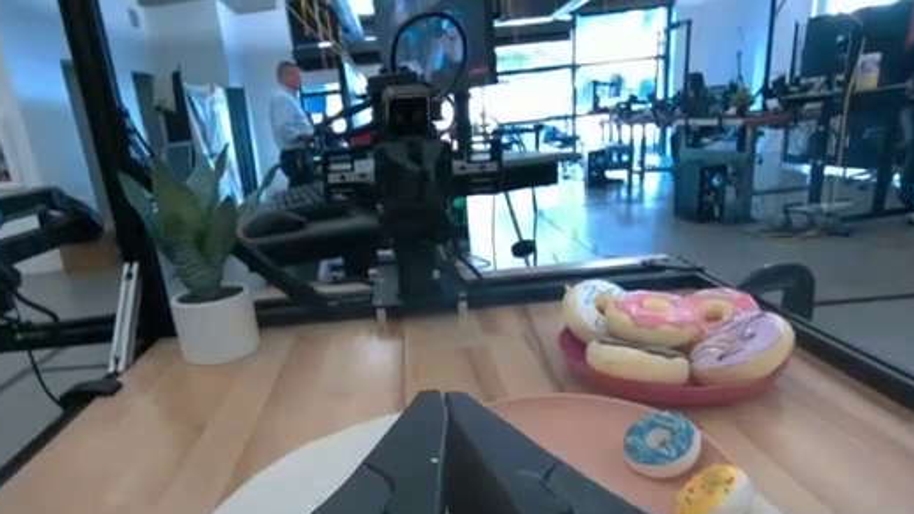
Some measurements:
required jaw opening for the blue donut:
0.043 meters.
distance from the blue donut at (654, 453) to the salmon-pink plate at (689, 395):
0.109 meters.
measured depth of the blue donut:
0.370 meters.
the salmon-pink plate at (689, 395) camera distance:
0.452 meters.
